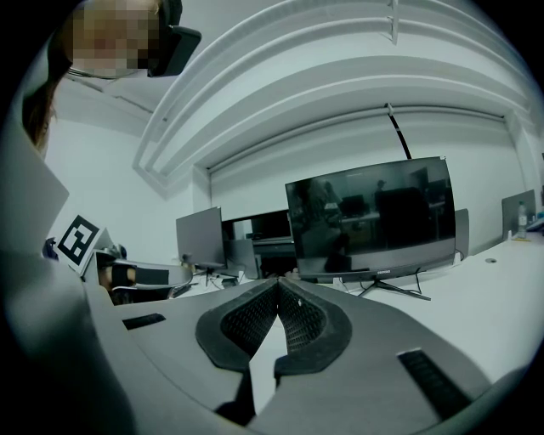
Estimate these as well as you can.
**the depth at the wide black monitor at pixel column 371, row 217? I need it in cm.**
about 35 centimeters

**the depth at pixel column 161, row 203? I need it in cm.**
about 138 centimeters

**the depth at pixel column 284, row 181? I need it in cm.**
about 91 centimeters

**the depth at pixel column 353, row 246? I need it in cm.**
about 37 centimeters

**the depth at pixel column 313, row 138? I need it in cm.**
about 81 centimeters

